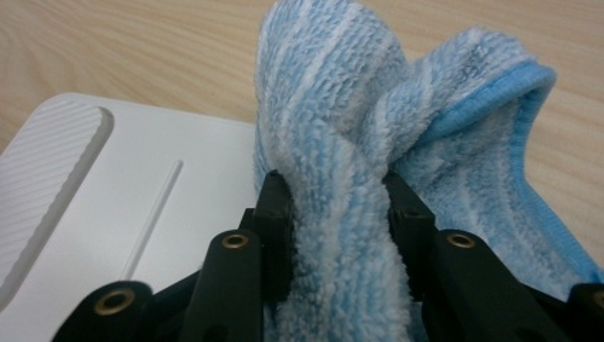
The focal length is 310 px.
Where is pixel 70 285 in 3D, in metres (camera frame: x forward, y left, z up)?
(0.122, 0.092, -0.045)

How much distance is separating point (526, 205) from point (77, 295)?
161 mm

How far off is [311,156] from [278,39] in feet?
0.120

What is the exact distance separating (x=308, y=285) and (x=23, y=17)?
0.904ft

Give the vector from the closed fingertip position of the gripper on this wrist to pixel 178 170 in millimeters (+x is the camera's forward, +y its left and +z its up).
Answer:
(26, 63, 9)

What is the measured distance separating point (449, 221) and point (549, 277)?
0.090 feet

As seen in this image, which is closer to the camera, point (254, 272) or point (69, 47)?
point (254, 272)

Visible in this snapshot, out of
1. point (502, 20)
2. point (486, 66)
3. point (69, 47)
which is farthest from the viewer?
point (69, 47)

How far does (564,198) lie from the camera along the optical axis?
10.9 cm

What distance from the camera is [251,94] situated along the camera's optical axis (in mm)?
151

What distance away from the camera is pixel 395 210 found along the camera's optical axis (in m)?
0.073

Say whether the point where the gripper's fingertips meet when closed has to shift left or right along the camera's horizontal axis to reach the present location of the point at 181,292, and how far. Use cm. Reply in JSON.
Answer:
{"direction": "left", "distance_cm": 3.5}

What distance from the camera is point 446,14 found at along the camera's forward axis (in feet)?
0.509

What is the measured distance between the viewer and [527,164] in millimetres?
116

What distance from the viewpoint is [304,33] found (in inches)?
3.30

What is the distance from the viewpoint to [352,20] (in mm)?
83

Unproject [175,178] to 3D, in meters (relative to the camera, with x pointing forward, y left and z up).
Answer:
(0.136, 0.055, -0.003)

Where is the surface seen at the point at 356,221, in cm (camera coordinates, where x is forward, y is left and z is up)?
(7.0, -1.3, -1.1)

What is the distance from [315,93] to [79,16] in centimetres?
21.4

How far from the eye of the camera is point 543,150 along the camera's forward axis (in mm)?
117

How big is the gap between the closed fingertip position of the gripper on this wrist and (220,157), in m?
0.054

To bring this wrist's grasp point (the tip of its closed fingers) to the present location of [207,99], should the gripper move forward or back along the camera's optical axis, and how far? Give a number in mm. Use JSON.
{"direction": "forward", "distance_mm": 42}

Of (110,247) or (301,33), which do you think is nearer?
(301,33)

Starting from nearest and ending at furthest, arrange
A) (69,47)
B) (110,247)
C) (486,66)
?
1. (486,66)
2. (110,247)
3. (69,47)

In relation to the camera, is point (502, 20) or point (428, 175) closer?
point (428, 175)

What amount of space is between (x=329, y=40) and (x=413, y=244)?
0.182ft

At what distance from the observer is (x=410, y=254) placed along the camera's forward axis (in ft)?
0.235
